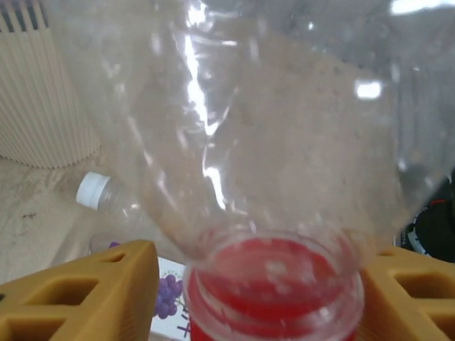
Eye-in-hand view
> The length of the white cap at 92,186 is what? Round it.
around 3 cm
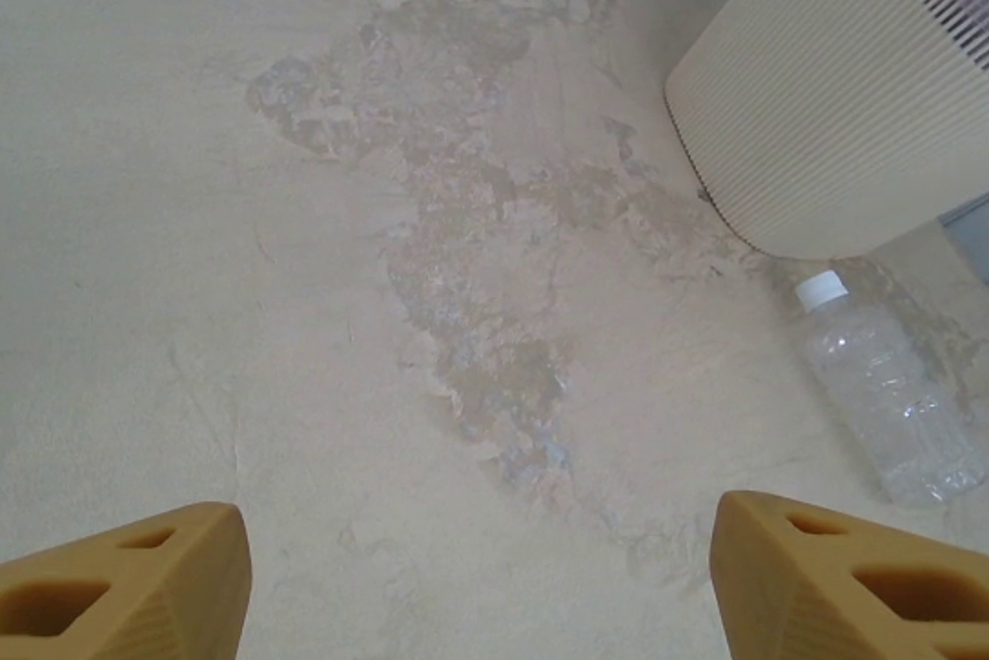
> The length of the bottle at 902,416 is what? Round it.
around 16 cm
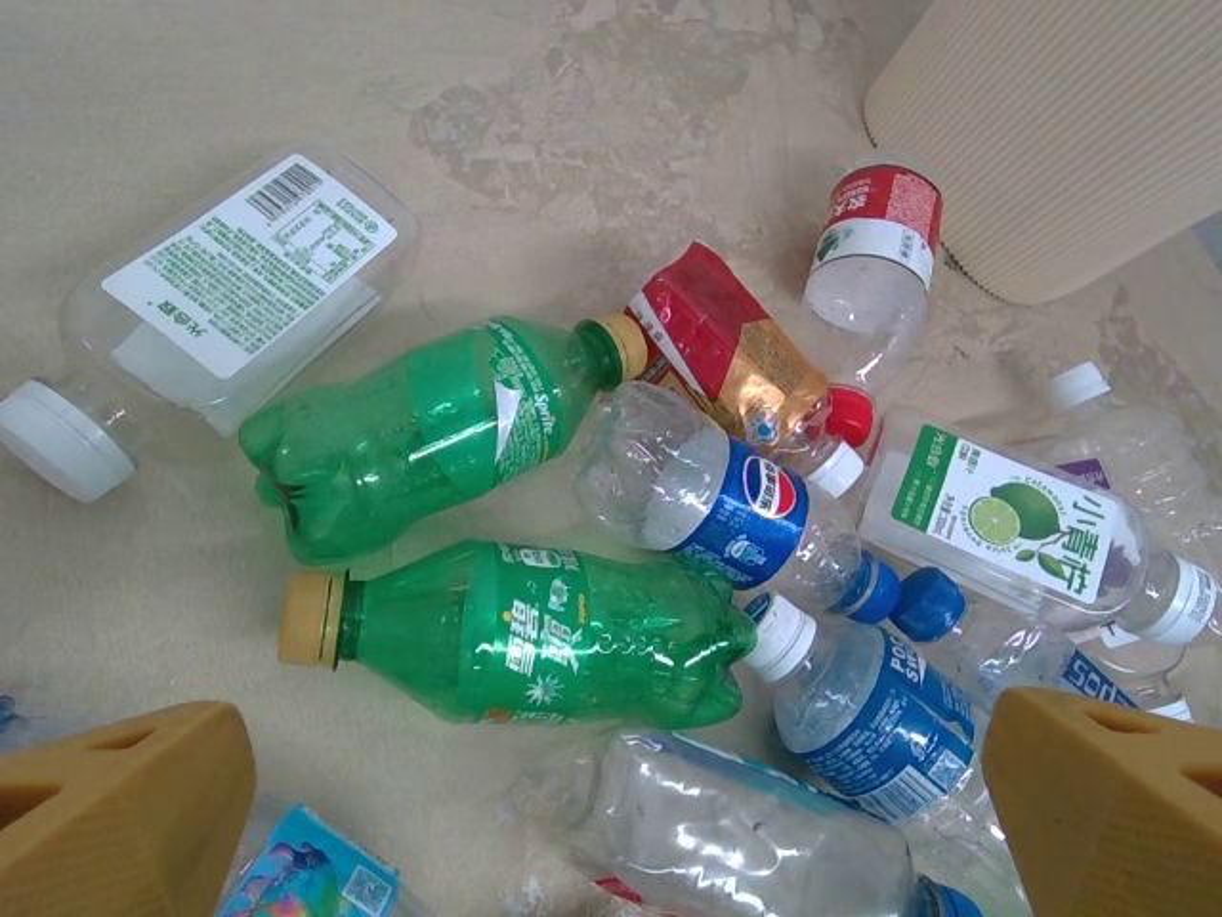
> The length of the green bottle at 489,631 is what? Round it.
around 16 cm
